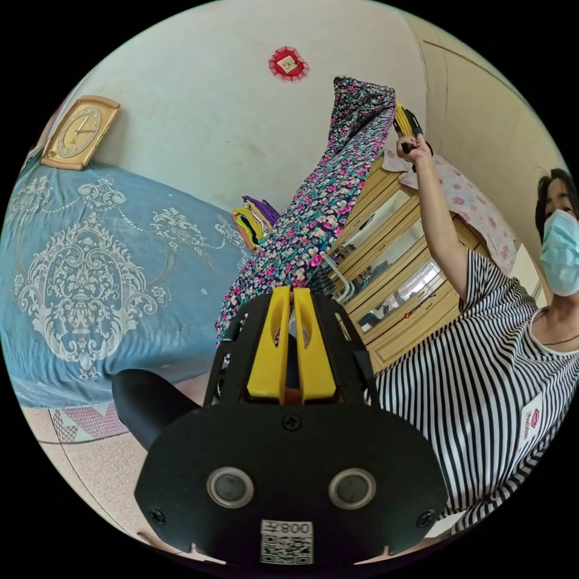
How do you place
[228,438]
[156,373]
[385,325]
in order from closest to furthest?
[228,438] → [156,373] → [385,325]

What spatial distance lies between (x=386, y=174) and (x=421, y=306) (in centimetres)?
158.1

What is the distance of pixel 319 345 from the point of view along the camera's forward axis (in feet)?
0.262

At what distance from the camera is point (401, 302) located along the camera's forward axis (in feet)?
6.164

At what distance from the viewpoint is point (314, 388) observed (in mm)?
63

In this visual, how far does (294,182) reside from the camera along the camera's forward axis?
1440mm

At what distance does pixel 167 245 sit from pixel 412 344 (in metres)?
2.551

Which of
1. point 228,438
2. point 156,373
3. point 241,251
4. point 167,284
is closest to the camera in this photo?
point 228,438

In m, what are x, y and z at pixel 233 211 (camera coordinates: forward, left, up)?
(1.277, 0.488, 0.689)

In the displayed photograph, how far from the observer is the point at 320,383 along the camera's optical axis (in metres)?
0.065

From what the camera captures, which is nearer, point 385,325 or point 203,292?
point 203,292

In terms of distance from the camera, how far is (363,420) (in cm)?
4.6

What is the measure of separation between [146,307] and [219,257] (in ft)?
1.698

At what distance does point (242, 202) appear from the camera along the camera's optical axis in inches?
53.40

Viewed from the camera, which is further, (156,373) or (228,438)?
(156,373)

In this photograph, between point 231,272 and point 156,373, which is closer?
point 156,373

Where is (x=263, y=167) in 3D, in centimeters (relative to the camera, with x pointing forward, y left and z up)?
(117.5, 23.5, 105.1)

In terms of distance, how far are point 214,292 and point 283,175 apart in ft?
4.162

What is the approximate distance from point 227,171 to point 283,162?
48.8 centimetres

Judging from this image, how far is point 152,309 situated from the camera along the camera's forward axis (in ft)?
1.354

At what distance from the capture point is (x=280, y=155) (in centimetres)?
114.2

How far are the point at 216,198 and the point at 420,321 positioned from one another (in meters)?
2.532

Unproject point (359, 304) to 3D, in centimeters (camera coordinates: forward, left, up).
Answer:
(167.2, -69.7, -11.2)
